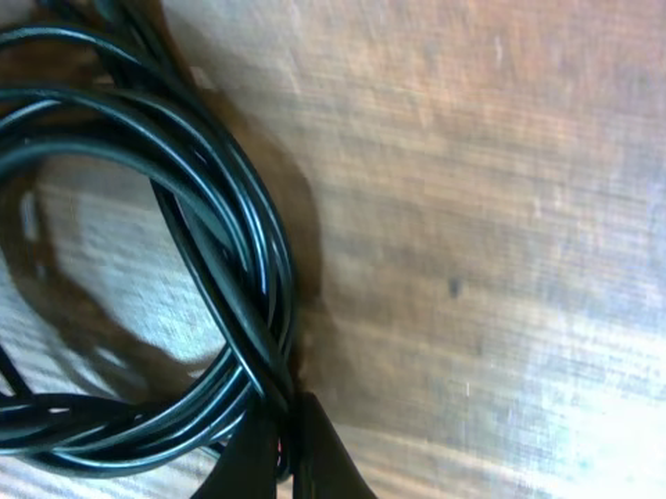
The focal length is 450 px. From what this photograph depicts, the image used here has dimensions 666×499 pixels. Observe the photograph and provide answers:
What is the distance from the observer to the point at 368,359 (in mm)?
95

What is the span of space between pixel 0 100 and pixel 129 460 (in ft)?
0.261

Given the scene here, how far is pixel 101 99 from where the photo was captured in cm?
7.6

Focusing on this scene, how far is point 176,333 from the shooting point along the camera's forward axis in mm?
101

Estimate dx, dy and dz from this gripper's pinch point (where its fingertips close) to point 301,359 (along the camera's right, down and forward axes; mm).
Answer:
(3, -11, 3)

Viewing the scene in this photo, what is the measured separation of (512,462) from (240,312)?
64 mm

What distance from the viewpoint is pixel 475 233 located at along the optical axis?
0.084 m

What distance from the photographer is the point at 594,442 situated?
0.091m

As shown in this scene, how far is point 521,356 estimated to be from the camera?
0.292 ft

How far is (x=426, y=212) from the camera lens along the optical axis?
0.276 feet

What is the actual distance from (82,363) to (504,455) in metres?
0.101

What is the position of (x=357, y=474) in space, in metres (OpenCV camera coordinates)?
(0.003, 0.031, 0.062)

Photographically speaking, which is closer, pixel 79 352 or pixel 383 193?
pixel 383 193

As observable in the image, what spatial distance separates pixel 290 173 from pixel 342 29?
27 mm

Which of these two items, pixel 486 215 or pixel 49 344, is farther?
pixel 49 344

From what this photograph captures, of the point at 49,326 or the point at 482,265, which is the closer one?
the point at 482,265

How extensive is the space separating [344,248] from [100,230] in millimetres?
55

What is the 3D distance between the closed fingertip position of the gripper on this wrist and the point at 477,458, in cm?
4.1

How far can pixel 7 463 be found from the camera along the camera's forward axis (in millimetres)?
126

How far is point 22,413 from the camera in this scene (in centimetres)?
9.0

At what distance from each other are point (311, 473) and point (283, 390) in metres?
0.025

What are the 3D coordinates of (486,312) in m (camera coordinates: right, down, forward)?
(0.028, 0.012, 0.088)

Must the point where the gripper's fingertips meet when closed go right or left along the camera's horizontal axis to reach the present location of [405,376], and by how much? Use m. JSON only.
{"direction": "right", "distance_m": 0.025}

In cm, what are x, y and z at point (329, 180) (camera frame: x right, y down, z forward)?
(-0.1, -1.3, 8.5)
